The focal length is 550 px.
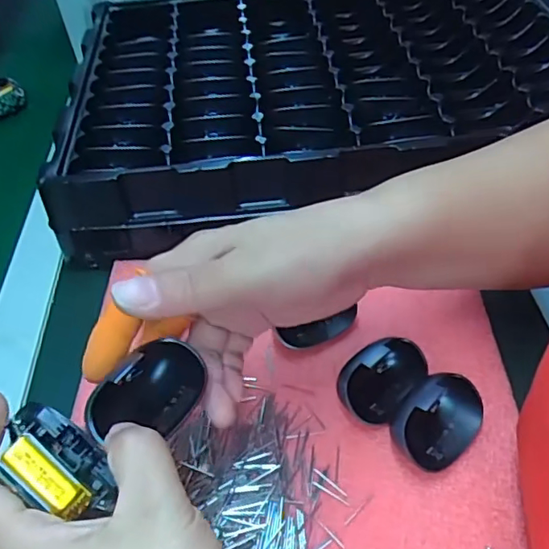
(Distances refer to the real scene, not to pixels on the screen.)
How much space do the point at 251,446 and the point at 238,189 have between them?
0.179 metres

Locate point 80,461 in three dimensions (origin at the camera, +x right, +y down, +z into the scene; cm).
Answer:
(-7.6, 7.3, 21.4)

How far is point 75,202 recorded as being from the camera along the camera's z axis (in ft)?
1.276

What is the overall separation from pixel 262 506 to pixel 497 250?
0.184 meters

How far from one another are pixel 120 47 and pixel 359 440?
434 millimetres

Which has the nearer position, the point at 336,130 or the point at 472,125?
the point at 336,130

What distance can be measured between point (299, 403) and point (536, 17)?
0.455 metres

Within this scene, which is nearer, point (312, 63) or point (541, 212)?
point (541, 212)

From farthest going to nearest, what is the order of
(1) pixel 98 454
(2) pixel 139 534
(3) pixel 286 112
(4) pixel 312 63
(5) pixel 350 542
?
(4) pixel 312 63
(3) pixel 286 112
(5) pixel 350 542
(1) pixel 98 454
(2) pixel 139 534

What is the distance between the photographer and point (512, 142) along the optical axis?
12.28 inches

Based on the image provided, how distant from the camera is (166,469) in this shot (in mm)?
204

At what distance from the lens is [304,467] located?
0.988 feet

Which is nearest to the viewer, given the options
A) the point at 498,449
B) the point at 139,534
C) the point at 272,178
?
the point at 139,534

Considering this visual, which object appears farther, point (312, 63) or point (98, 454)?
point (312, 63)

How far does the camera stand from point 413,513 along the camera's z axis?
281 mm

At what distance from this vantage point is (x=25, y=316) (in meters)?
0.403

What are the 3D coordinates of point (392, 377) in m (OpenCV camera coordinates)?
(0.070, 0.062, 0.326)

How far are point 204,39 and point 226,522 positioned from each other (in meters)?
0.434

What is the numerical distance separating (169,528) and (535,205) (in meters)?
0.236

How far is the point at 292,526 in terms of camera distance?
0.279 meters

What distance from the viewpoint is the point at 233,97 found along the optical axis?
457mm

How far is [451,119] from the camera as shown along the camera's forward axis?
0.416m

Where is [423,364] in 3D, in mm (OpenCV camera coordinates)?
(88, 53, 324)
